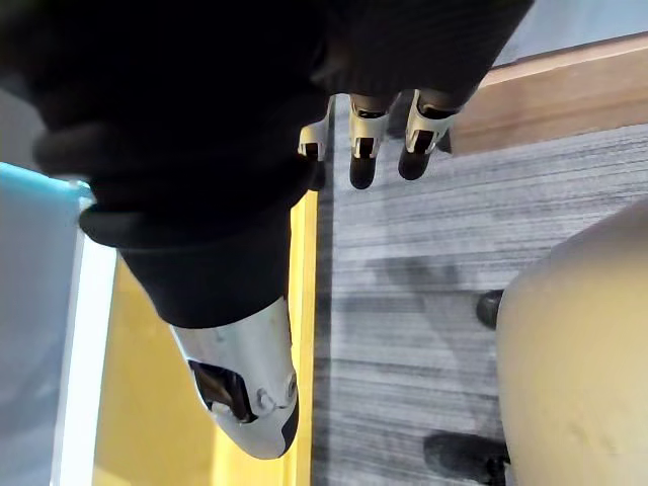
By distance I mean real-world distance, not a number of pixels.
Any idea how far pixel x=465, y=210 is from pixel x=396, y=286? about 0.195 m
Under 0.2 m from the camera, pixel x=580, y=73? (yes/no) no
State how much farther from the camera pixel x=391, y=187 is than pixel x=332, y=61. about 0.571 m
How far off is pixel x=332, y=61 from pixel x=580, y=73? about 0.461 m
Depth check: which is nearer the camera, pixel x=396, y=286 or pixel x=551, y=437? pixel x=551, y=437
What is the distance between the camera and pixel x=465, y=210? about 0.590 m
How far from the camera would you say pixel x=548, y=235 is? about 0.529 m
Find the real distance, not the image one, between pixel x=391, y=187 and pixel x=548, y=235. about 0.291 m
